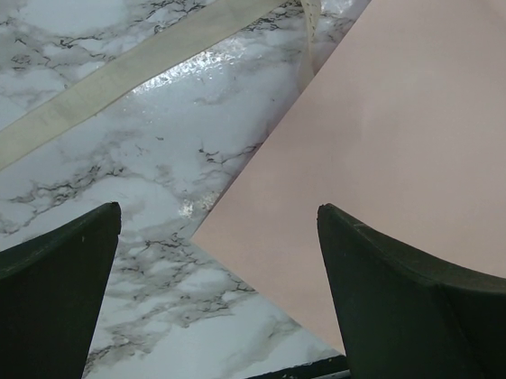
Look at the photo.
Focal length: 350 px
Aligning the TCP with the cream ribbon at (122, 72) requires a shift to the left.
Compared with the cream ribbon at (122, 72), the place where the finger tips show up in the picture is lower.
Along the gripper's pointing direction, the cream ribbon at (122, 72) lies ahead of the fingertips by 5.5 inches.
